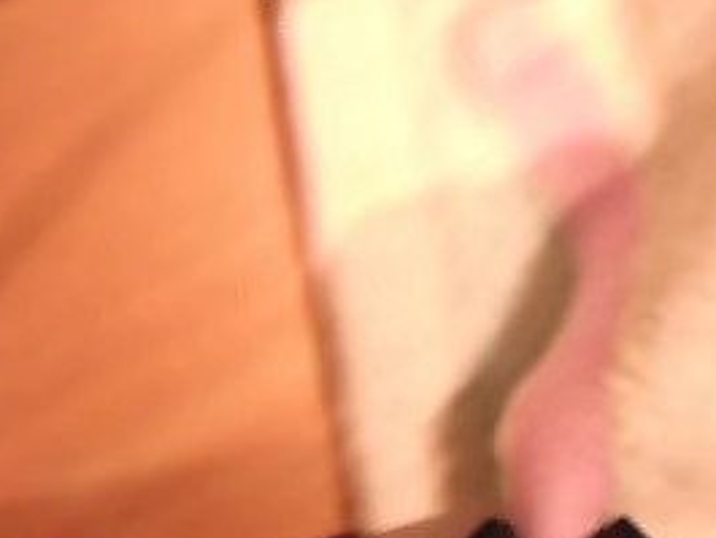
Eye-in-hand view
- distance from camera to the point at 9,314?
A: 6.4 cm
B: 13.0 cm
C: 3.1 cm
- B
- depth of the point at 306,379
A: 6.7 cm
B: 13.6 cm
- B
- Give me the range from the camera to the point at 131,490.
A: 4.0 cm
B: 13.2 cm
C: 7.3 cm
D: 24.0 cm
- B
